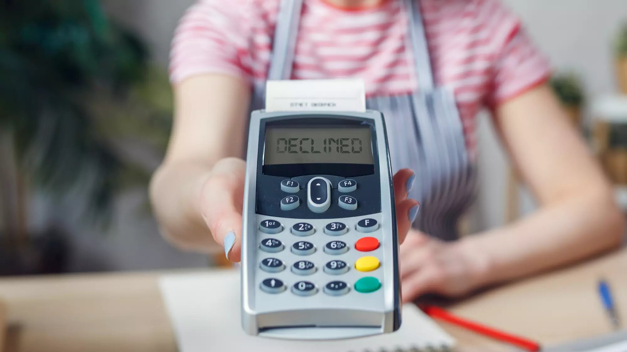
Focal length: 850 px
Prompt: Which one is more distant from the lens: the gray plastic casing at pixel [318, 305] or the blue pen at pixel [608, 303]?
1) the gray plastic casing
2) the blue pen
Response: 2

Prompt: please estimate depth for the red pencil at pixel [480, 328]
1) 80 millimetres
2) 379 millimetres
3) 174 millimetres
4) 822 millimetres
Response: 4

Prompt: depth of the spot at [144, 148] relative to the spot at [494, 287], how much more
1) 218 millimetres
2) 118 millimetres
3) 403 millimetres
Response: 1

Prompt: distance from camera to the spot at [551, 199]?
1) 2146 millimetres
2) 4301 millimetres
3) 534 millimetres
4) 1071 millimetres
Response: 4

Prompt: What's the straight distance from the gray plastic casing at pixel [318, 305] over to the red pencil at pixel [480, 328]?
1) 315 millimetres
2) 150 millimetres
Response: 1

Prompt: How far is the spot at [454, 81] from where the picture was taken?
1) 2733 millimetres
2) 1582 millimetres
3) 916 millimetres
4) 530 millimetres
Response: 3

